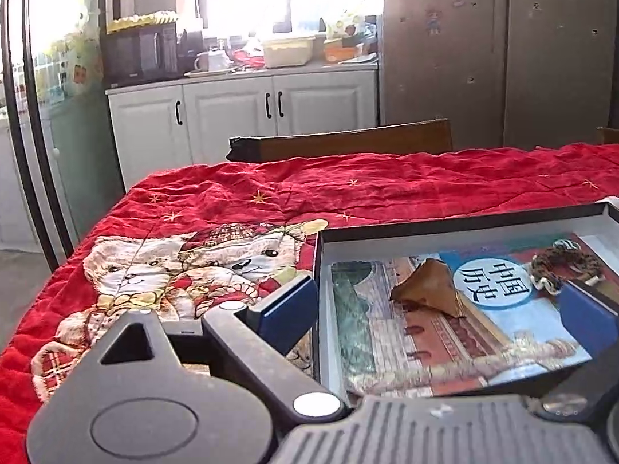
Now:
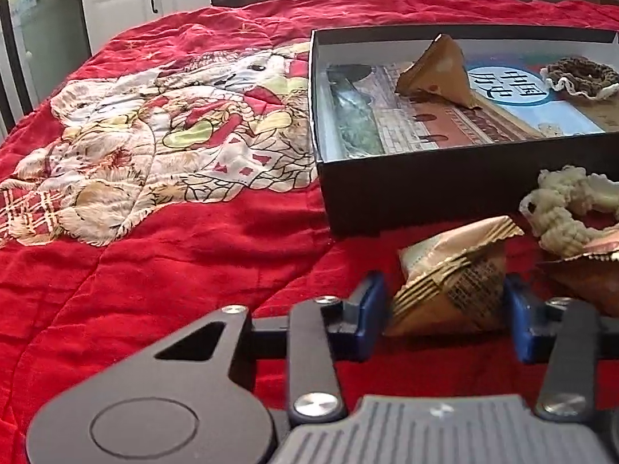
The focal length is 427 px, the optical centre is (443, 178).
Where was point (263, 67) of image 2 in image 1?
[275, 253]
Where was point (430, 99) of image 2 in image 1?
[421, 308]
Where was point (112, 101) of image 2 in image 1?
[140, 271]
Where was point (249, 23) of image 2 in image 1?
[263, 190]
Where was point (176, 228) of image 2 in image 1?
hidden
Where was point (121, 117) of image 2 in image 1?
[150, 294]
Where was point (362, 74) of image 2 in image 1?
[363, 274]
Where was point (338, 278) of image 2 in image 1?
out of view
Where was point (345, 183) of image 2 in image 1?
hidden
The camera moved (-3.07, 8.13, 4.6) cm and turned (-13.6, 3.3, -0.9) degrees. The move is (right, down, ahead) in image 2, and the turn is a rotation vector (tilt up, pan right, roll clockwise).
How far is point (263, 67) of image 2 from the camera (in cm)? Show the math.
Match in image 1: (275, 253)
Lens distortion: too large to triangulate
Estimated depth ~ 37.2 cm
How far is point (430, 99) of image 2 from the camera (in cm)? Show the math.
Match in image 1: (421, 308)
Lens distortion: small
Without the rotation = (421, 308) rotated by (13.6, -3.3, 0.9) degrees = (396, 203)
Disparity in y = 203 - 99 = 104 px
Pixels from centre = 203 - 178 = 25 px
Depth = (focal length * move down - pixels from centre * move ahead) / disparity = (427 * 8.13 - 25 * 4.6) / 104 = (3471.51 - 115) / 104 = 3356.51 / 104 = 32.3 cm
